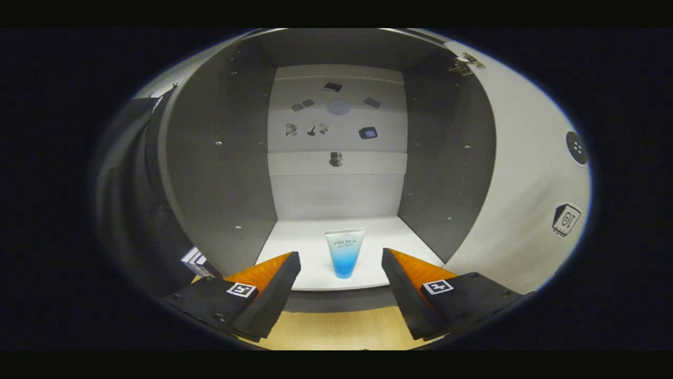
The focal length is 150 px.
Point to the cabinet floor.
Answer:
(315, 237)

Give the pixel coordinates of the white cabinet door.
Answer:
(526, 173)

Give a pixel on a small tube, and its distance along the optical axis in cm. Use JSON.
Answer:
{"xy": [345, 252], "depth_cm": 23.6}

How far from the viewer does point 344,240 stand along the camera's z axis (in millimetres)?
235

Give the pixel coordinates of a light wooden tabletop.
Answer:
[336,329]

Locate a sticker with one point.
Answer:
[566,219]

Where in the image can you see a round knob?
(577,147)
